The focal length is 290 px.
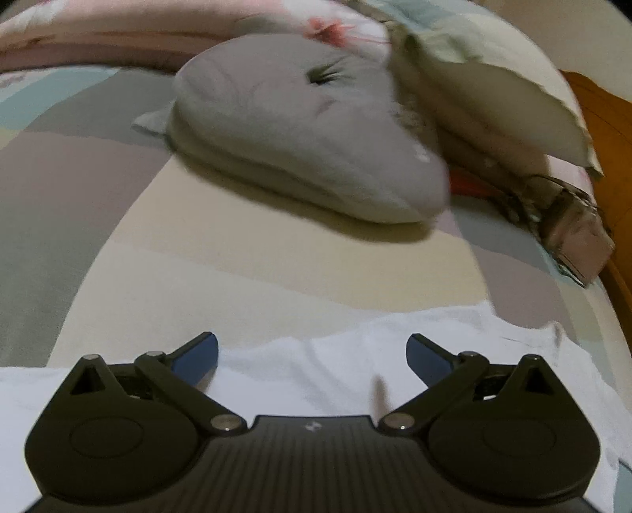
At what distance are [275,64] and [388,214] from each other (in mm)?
192

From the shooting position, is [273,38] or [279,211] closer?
[279,211]

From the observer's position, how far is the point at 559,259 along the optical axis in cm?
45.7

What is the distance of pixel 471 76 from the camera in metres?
0.27

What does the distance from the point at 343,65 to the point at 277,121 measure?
18.9 cm

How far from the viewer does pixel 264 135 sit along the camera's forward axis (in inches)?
8.18

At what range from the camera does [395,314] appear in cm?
20.9

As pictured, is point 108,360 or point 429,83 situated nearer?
point 108,360

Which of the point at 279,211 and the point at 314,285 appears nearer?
the point at 314,285

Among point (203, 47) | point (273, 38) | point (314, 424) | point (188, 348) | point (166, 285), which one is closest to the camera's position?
point (314, 424)

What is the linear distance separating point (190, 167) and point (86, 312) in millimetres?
160

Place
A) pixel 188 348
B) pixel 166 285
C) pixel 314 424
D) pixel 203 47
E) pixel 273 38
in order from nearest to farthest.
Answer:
pixel 314 424
pixel 188 348
pixel 166 285
pixel 273 38
pixel 203 47

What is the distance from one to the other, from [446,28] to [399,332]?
31.9 cm

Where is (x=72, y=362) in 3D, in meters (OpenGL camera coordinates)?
(-0.127, -0.050, -0.109)

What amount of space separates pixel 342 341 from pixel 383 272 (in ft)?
0.27

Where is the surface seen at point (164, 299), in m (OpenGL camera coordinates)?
(-0.088, -0.020, -0.156)

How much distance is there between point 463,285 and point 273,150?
0.22 metres

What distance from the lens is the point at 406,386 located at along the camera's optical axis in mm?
173

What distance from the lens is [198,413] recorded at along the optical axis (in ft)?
0.21

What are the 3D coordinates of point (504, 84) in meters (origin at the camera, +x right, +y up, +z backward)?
(0.227, 0.217, -0.247)

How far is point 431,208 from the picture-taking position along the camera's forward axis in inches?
10.54

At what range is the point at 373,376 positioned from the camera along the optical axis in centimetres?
17.1

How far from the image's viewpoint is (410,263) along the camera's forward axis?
0.854 feet
